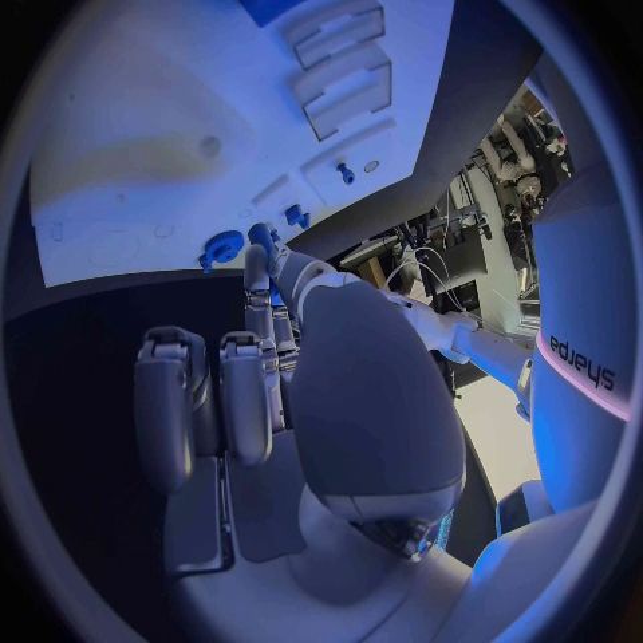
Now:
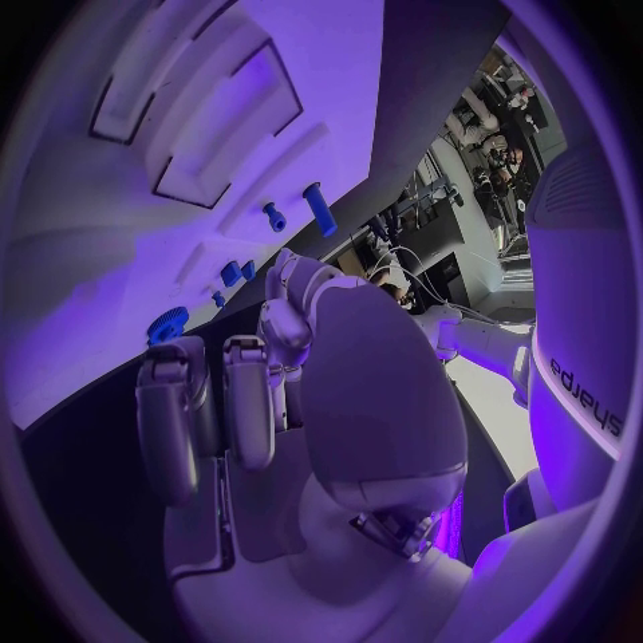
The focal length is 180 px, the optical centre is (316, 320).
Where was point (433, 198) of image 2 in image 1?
[462, 224]
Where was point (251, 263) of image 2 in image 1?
[308, 215]
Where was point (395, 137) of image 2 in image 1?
[438, 147]
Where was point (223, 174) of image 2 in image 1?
[333, 122]
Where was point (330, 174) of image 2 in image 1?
[386, 160]
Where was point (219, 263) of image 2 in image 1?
[288, 201]
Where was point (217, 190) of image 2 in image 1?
[327, 131]
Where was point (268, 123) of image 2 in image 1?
[370, 102]
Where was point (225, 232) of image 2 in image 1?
[306, 174]
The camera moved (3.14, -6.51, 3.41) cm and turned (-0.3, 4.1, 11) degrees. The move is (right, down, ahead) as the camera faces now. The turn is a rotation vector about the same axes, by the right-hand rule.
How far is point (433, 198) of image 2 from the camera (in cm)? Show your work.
In image 1: (462, 224)
Lens distortion: too large to triangulate
Depth ≈ 115.2 cm
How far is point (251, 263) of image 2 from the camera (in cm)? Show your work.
In image 1: (308, 215)
Lens distortion: too large to triangulate
Depth ≈ 22.9 cm
